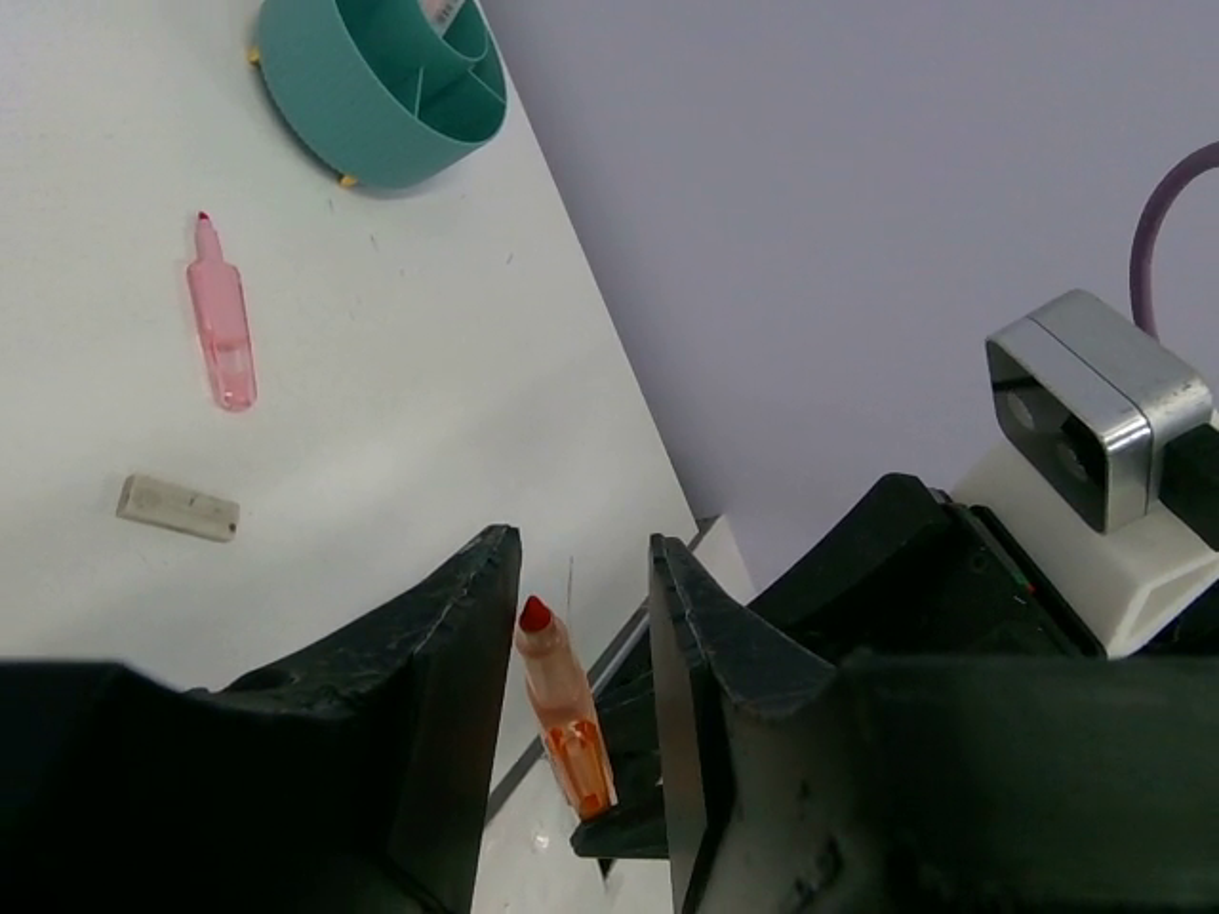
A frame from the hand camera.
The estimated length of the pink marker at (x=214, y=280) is 116mm.
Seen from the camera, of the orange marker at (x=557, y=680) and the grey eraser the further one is the grey eraser.
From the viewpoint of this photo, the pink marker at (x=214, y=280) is 410mm away.
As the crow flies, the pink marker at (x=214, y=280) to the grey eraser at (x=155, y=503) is 131mm.
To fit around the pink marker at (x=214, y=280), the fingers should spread 26mm.
